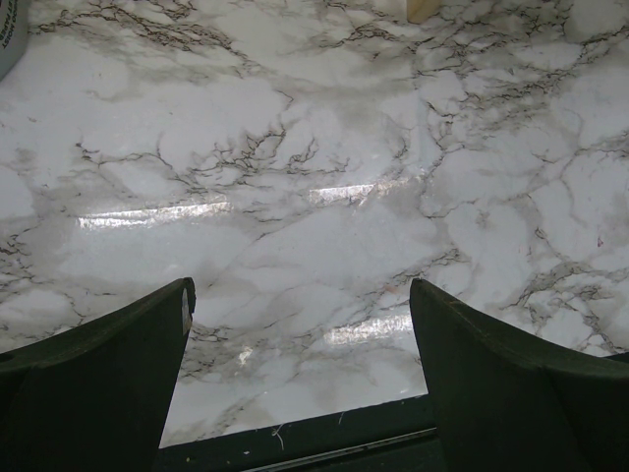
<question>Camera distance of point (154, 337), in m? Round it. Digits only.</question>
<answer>0.11</answer>
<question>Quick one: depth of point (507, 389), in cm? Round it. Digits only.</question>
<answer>7</answer>
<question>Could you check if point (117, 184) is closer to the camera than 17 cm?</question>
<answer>No</answer>
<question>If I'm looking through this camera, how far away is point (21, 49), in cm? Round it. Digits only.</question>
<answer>26</answer>
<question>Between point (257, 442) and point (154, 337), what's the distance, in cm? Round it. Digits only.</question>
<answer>21</answer>
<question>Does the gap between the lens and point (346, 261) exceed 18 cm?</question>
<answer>Yes</answer>
